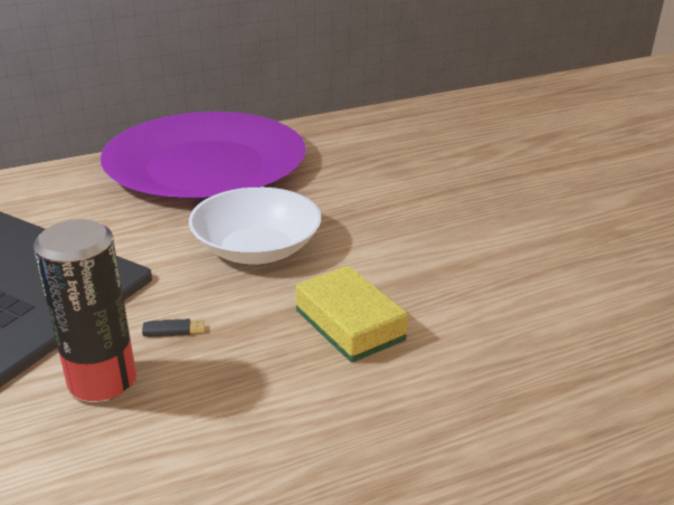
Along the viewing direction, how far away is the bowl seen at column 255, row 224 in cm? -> 80.6 centimeters.
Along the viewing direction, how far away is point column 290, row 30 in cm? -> 124.2 centimeters.
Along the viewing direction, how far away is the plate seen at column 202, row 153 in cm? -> 95.5 centimeters.
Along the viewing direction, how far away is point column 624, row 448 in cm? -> 55.2 centimeters.
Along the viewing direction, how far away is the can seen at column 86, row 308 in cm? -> 53.3 centimeters.
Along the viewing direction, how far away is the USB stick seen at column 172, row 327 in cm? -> 64.9 centimeters.
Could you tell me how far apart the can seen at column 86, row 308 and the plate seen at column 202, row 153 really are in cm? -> 45.1 centimeters.
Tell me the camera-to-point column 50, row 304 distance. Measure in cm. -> 53.8 centimeters.
